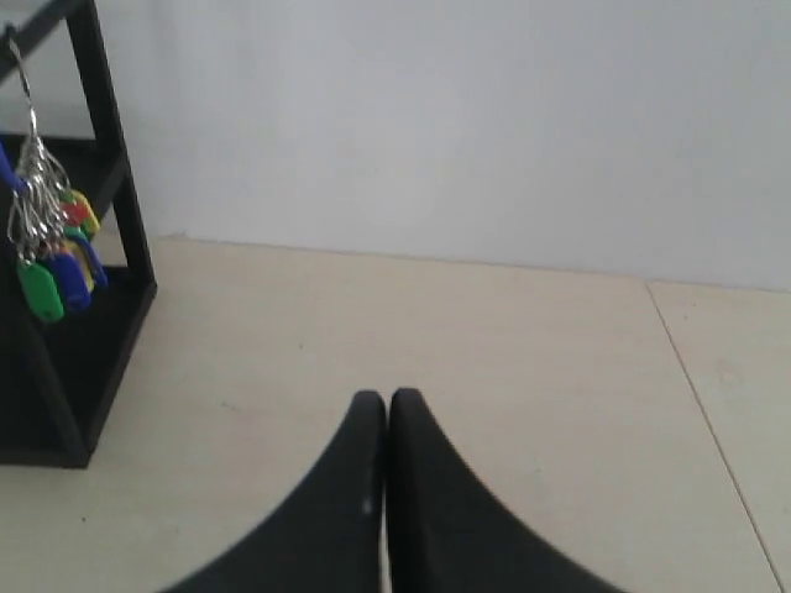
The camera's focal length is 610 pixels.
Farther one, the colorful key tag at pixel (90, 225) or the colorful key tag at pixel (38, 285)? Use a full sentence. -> Of the colorful key tag at pixel (90, 225) and the colorful key tag at pixel (38, 285), the one sitting further away is the colorful key tag at pixel (90, 225).
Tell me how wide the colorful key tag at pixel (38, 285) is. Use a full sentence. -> The colorful key tag at pixel (38, 285) is approximately 2.3 centimetres in width.
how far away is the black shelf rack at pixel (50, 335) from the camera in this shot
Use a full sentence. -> In this image, the depth of the black shelf rack at pixel (50, 335) is roughly 61.5 centimetres.
